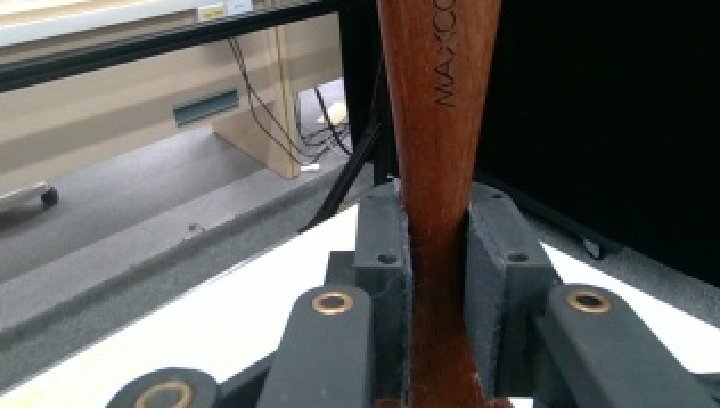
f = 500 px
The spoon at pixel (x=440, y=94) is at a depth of 80 mm.
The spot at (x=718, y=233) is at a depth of 1181 mm.
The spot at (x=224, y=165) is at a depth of 1925 mm.
